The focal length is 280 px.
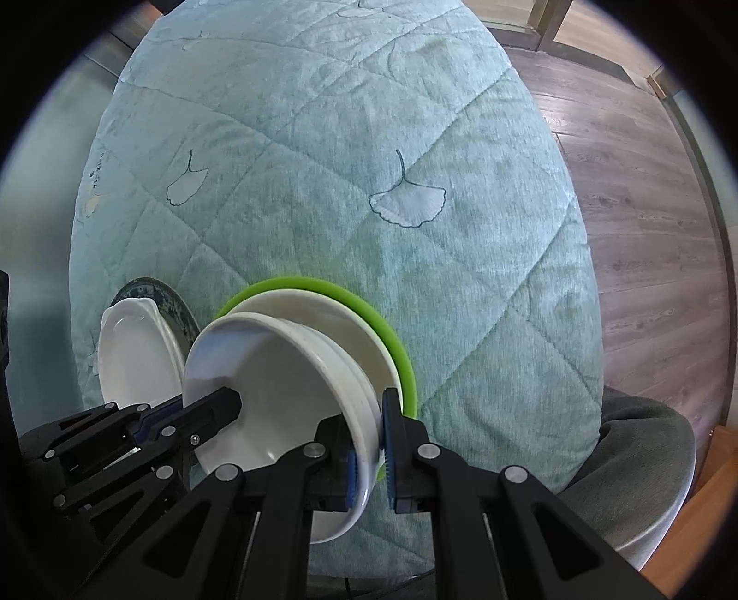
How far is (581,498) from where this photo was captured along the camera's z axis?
0.468 ft

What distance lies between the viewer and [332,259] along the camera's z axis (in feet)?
0.592

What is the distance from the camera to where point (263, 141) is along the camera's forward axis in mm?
185

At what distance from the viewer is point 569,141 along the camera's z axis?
586mm

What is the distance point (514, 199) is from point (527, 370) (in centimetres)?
11.6

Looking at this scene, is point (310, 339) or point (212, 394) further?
point (212, 394)

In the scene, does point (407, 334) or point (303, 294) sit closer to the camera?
point (303, 294)

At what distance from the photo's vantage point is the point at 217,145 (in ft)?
0.622

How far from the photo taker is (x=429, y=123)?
0.169m

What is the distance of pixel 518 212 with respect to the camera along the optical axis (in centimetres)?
16.4

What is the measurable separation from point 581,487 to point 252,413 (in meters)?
0.248

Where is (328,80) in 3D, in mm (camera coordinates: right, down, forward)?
(-37, -205, 177)

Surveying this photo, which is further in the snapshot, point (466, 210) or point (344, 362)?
point (466, 210)

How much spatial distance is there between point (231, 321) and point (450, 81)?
0.780 ft

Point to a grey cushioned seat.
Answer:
(646, 462)

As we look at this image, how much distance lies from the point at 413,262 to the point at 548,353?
11.1cm

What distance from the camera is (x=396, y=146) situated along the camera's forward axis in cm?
17.3

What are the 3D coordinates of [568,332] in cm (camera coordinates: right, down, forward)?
(13.7, 0.9, 16.2)
